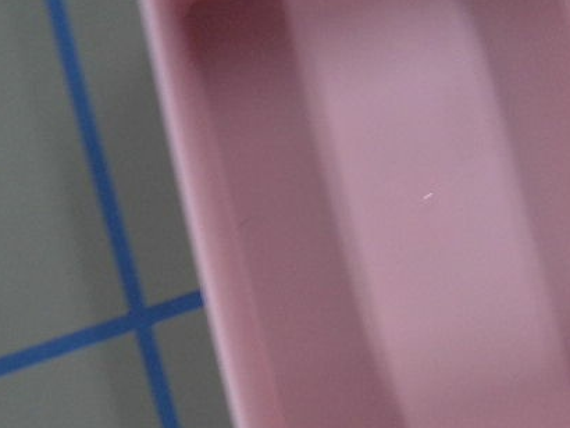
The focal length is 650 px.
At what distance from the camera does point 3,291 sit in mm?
380

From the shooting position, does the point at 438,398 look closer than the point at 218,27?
Yes

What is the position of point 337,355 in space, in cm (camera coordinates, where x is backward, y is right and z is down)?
(-36.7, 3.0, 8.1)

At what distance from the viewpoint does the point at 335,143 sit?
383 millimetres

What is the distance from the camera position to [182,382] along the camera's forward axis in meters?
0.370

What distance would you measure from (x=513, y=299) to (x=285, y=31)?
0.207 meters

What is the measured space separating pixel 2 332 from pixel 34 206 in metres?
0.075

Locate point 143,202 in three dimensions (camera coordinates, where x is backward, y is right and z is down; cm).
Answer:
(-38.4, -8.2, -0.7)

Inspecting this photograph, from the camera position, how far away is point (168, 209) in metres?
0.383

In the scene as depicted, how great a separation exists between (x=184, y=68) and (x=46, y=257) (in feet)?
0.445

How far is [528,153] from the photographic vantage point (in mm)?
381

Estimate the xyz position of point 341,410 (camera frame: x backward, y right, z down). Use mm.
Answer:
(-363, 32, 113)

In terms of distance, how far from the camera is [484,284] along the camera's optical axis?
370mm

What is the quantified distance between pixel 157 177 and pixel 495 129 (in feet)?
0.660

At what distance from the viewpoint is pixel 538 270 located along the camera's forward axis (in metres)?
0.371

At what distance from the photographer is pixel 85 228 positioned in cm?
38.3

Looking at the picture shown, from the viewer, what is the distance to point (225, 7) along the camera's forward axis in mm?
394

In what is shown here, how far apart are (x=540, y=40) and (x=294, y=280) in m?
0.206

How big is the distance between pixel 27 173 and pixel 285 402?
7.91 inches
